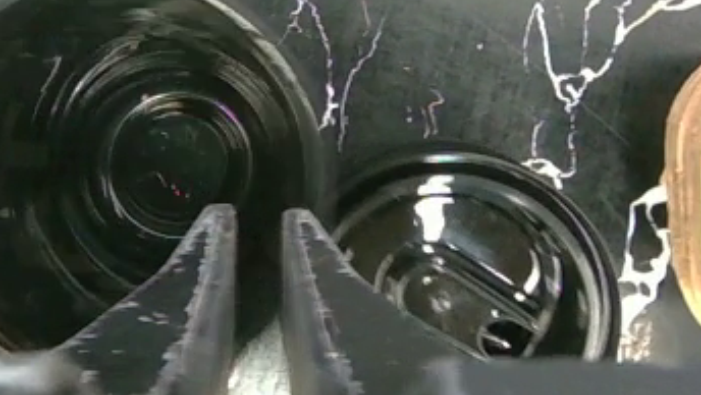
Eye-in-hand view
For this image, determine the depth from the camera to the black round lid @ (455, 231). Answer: Roughly 23.2cm.
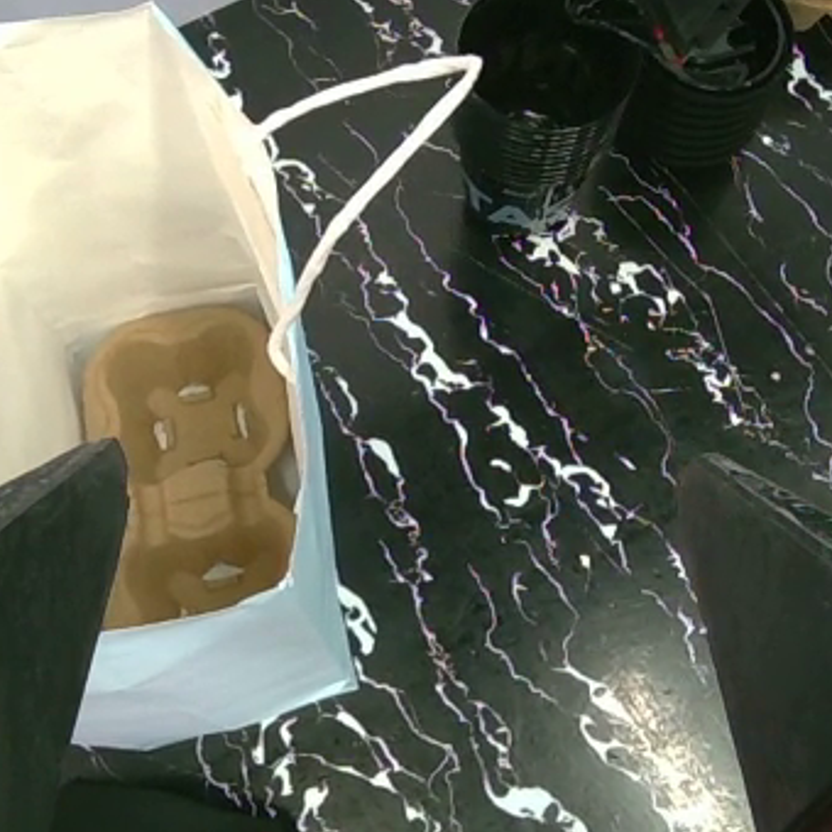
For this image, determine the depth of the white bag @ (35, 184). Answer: Roughly 39.0cm.
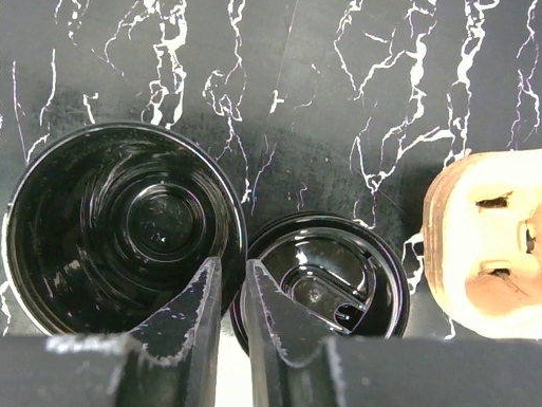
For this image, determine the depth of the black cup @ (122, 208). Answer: Roughly 21.6cm.
